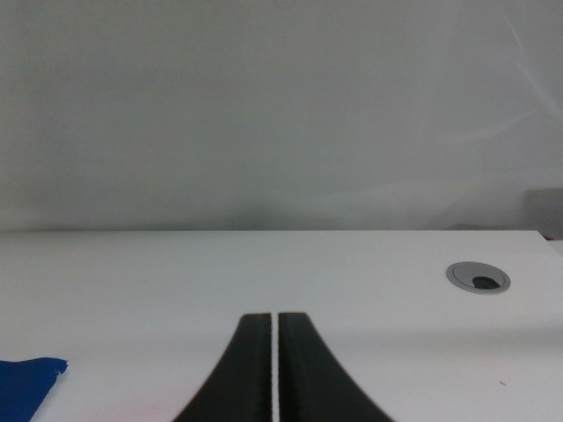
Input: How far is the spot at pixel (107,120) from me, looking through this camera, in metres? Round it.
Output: 0.54
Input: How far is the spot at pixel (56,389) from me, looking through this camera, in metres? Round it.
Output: 0.36
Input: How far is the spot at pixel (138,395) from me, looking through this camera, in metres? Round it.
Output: 0.36
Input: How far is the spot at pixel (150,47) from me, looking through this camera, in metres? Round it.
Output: 0.52
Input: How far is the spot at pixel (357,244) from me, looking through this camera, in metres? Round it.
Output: 0.57
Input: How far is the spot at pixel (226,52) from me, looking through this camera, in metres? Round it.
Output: 0.53
